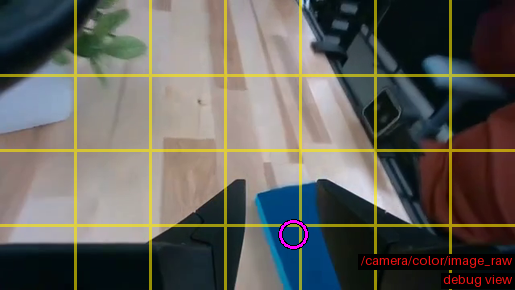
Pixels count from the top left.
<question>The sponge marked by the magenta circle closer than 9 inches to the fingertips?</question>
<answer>yep</answer>
